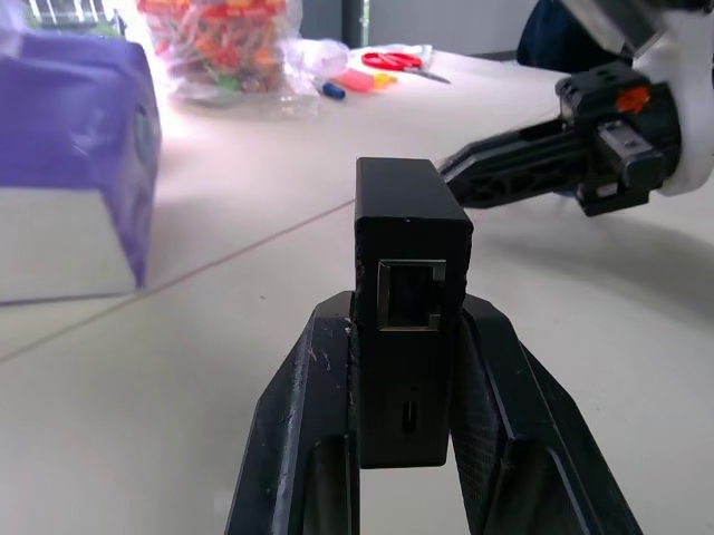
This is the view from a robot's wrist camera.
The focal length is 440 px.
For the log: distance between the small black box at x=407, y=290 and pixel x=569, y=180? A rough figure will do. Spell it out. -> six inches
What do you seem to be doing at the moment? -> Gripping a small black device
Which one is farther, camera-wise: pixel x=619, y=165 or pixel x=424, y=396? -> pixel x=619, y=165
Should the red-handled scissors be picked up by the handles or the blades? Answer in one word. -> Handles
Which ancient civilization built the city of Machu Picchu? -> The Inca
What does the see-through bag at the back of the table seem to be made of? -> It seems to be made of clear plastic.
